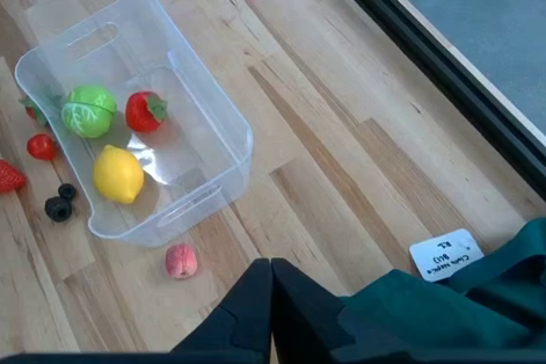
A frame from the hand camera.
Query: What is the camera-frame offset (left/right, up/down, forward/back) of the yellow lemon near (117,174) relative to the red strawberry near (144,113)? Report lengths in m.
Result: left: 0.016 m, down: 0.064 m, back: 0.033 m
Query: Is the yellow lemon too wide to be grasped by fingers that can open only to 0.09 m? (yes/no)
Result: no
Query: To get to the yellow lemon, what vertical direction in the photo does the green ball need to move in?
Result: down
